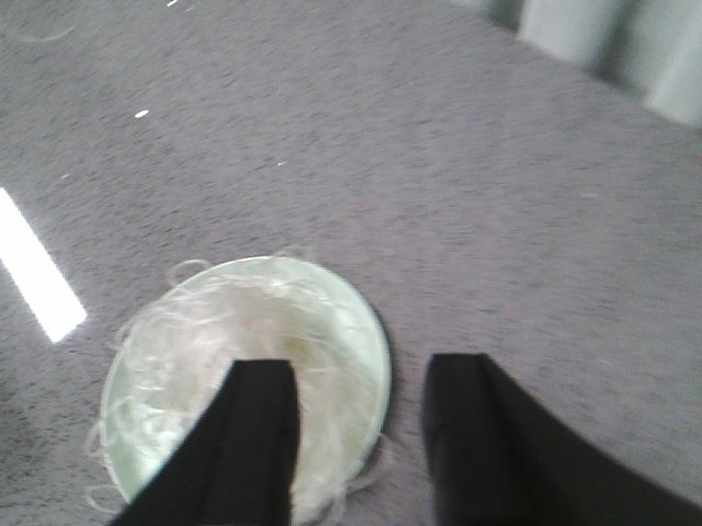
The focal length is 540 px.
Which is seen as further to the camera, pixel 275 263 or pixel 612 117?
pixel 612 117

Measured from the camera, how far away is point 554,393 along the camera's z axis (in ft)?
1.101

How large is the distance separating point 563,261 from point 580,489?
0.336 metres

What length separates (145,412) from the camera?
0.355 meters

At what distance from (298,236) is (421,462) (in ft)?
0.609

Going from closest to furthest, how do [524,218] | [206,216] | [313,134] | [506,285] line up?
1. [506,285]
2. [524,218]
3. [206,216]
4. [313,134]

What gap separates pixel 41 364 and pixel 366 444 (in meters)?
0.244

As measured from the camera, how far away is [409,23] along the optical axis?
525 millimetres

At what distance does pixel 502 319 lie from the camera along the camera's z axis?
1.189ft

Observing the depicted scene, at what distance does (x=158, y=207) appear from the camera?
447 millimetres

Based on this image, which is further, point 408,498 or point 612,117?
point 612,117

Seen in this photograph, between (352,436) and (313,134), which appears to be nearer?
(352,436)

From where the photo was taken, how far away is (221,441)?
83mm

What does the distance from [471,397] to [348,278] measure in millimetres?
296

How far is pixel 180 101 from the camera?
0.508 m

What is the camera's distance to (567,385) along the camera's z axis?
33.8 cm

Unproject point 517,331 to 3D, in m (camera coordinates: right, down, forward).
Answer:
(0.112, 0.054, 0.358)

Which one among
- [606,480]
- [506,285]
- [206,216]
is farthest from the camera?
[206,216]

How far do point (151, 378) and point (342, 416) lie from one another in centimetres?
13.0

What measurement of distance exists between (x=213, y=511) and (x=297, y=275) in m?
0.318

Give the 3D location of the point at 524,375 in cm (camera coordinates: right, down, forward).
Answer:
(11.2, 7.9, 34.3)

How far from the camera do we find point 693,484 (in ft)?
0.994

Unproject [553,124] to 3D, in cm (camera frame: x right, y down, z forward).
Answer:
(16.8, -10.3, 44.2)
